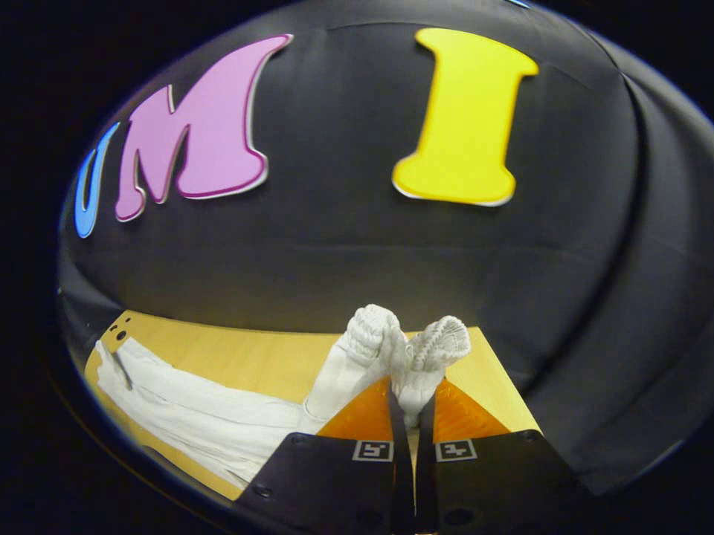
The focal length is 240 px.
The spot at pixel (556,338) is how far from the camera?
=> 396 mm
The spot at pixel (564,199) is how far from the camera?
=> 290 mm
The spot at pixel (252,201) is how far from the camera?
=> 340 mm
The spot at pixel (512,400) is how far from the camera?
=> 259 mm
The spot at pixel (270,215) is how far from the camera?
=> 353 mm
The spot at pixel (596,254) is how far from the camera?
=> 334 mm
